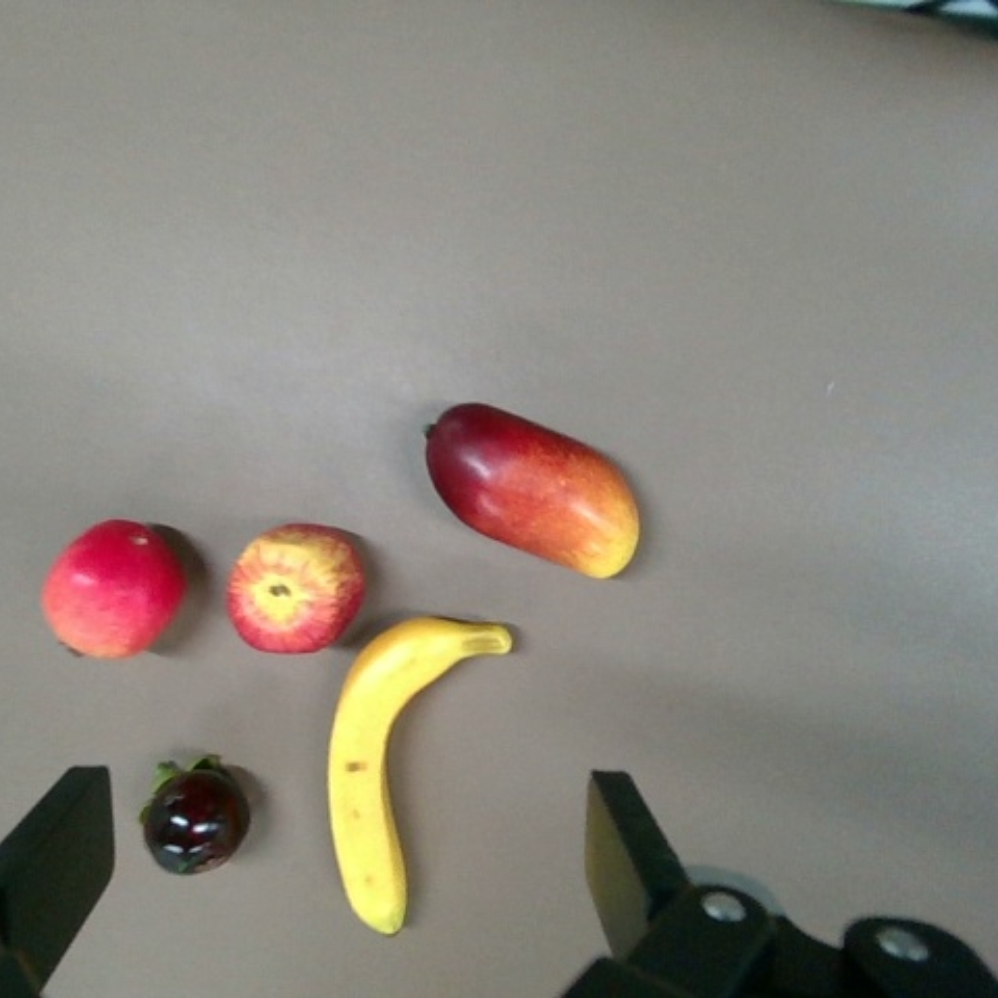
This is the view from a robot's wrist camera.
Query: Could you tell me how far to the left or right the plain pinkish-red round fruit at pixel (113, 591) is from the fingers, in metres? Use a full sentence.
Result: The horizontal offset in the image from the tool tip to the plain pinkish-red round fruit at pixel (113, 591) is 0.147 m left.
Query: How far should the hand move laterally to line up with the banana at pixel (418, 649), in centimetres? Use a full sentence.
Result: For the fingers to line up with the banana at pixel (418, 649), the hand should shift 2.0 cm right.
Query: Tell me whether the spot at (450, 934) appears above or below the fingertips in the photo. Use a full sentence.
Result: In the photo, the spot at (450, 934) is below the fingertips.
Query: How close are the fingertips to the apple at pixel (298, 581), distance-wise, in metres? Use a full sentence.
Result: The distance separating the apple at pixel (298, 581) from the fingertips is 0.259 m.
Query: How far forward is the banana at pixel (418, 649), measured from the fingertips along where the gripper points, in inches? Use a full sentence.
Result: Depth-wise, along the approach, the banana at pixel (418, 649) lies in front of the fingers by 10.6 in.
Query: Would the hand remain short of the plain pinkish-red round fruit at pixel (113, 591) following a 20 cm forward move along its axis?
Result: yes
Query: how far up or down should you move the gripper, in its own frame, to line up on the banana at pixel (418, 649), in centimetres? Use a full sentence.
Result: The gripper's vertical error to the banana at pixel (418, 649), expressed in its own frame, is 3.8 cm down.
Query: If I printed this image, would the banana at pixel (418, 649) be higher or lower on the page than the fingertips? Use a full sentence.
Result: The banana at pixel (418, 649) is higher in the image.
